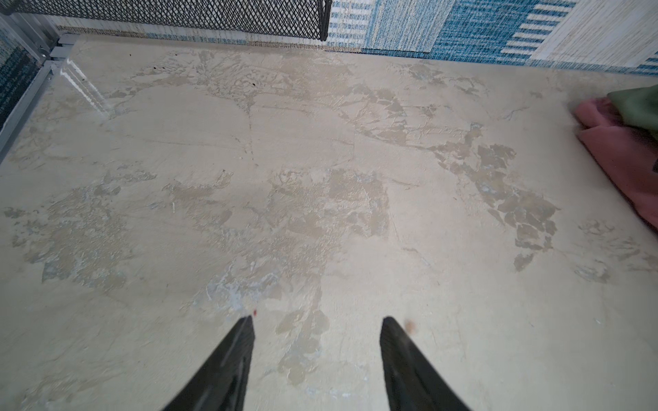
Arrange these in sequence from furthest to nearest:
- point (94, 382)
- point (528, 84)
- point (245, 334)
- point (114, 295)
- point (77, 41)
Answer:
point (528, 84)
point (77, 41)
point (114, 295)
point (94, 382)
point (245, 334)

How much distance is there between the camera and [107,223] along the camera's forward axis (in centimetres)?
23.3

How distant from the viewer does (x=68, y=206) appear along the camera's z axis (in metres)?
0.236

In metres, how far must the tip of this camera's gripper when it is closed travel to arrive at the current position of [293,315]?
0.134

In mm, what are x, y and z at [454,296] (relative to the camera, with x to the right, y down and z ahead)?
(143, 95, 239)

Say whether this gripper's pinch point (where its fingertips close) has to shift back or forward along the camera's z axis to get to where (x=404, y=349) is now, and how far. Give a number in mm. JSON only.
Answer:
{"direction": "back", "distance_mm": 21}

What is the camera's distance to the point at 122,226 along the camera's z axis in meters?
0.233

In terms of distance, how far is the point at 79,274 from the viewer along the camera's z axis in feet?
0.695

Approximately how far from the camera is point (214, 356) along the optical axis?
72 millimetres

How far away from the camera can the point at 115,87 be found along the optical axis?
308 millimetres

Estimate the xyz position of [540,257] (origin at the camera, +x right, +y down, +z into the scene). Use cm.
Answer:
(26.1, 6.4, 26.8)

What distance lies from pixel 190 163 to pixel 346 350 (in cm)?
25.1

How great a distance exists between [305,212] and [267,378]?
147 mm

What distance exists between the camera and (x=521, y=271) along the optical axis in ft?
0.848

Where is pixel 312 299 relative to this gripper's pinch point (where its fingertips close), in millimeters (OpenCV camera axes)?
(-3, 41, 129)

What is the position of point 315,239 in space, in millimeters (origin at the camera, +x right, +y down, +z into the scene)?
(-1, 41, 249)

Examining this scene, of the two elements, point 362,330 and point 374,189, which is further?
point 374,189

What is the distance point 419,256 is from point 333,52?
32.8 centimetres

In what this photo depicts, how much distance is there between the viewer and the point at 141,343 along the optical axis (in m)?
0.195

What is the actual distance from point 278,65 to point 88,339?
0.372 m

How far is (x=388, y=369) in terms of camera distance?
0.281ft

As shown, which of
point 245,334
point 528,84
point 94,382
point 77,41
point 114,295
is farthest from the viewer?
point 528,84

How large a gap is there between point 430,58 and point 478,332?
17.14 inches

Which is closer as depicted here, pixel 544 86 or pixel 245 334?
pixel 245 334

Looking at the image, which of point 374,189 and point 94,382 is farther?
point 374,189

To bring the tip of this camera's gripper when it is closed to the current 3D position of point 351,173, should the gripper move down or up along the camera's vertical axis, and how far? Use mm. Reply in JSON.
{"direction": "up", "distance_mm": 81}

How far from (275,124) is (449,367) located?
0.312 meters
